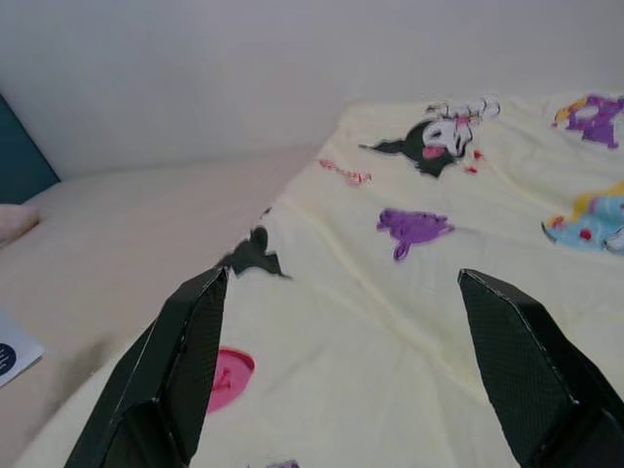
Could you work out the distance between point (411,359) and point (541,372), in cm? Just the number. 23.2
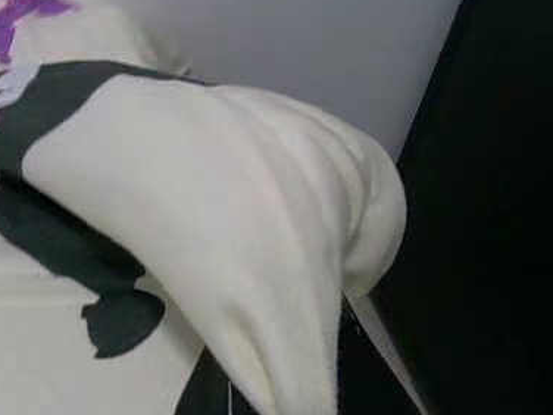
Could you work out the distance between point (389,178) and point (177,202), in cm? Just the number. 5.6
